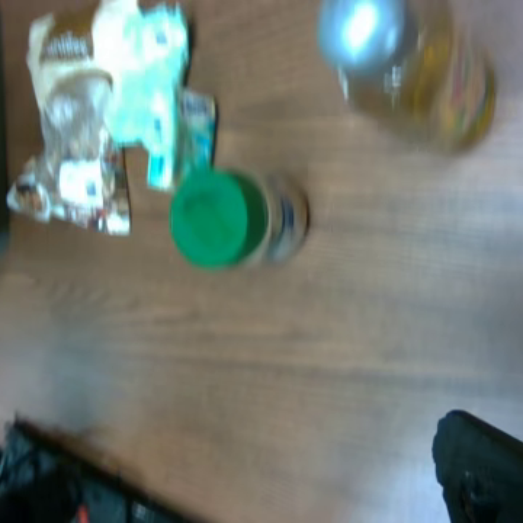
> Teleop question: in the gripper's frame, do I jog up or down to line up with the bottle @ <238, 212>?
down
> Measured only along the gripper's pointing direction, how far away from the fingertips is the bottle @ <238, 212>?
roughly 20.5 centimeters
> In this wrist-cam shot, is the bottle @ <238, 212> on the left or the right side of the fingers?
right
